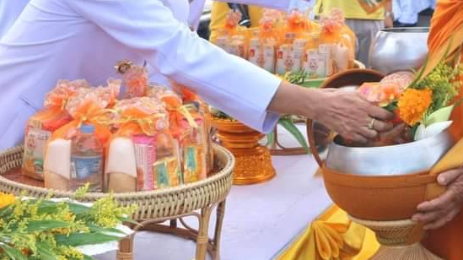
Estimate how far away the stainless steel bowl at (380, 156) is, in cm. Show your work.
Opposite edges: (324, 163), (448, 148)
Real size ≈ 28.2 cm
Apparent size = √((448 − 324)² + (163 − 148)²) = 125 px
Focal length ≈ 900 px
Distance = focal length × real size ÷ apparent size = 900 × 28.2 ÷ 125 = 203.0 cm
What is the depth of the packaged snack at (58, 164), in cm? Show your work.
Opposite edges: (57, 138), (57, 190)
Real size ≈ 10.7 cm
Apparent size = 190 − 138 = 52 px
Distance = focal length × real size ÷ apparent size = 900 × 10.7 ÷ 52 = 185.2 cm
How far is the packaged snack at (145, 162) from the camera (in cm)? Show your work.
Opposite edges: (143, 134), (148, 190)
Real size ≈ 11.3 cm
Apparent size = √((148 − 143)² + (190 − 134)²) = 56 px
Distance = focal length × real size ÷ apparent size = 900 × 11.3 ÷ 56 = 181.6 cm
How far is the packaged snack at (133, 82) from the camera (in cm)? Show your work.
Opposite edges: (129, 61), (129, 98)
Real size ≈ 8.8 cm
Apparent size = 98 − 61 = 37 px
Distance = focal length × real size ÷ apparent size = 900 × 8.8 ÷ 37 = 214.1 cm
